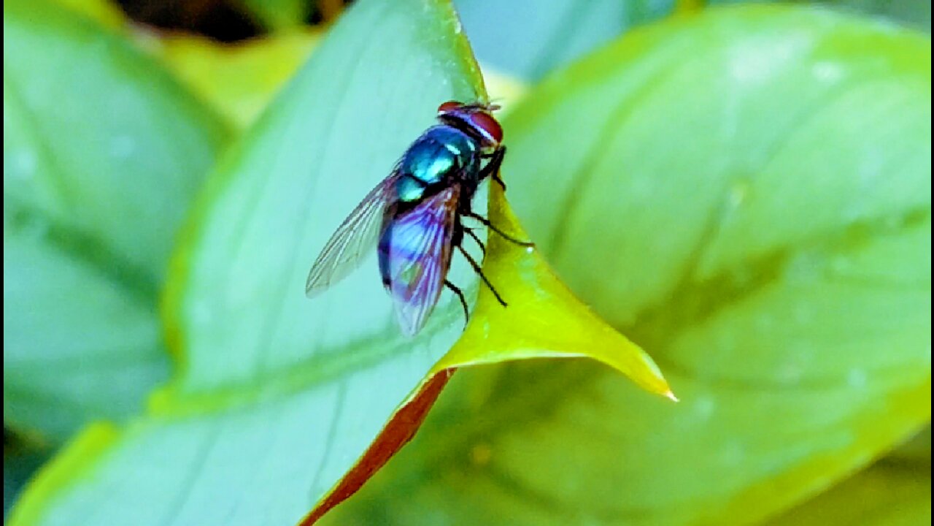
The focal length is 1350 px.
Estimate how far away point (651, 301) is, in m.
0.056
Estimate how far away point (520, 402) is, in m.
0.056
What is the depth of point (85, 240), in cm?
6.8
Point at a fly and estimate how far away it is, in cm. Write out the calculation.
Position in the image: (421, 215)
Endpoints: (313, 296), (492, 107)
Apparent span = √((492 − 313)² + (296 − 107)²) = 260 px
True span ≈ 1.1 cm
Distance = focal length × true span / apparent span = 1350 × 1.1 / 260 = 5.7 cm
